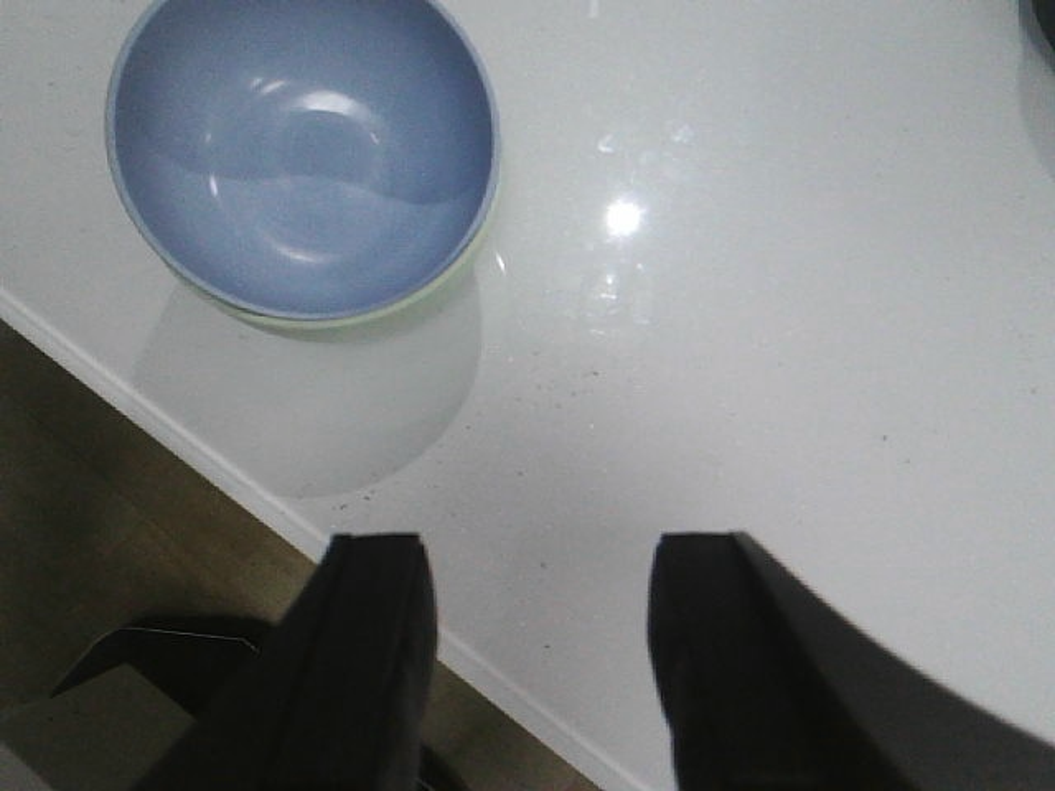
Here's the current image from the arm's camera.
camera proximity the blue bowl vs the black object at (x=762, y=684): The black object
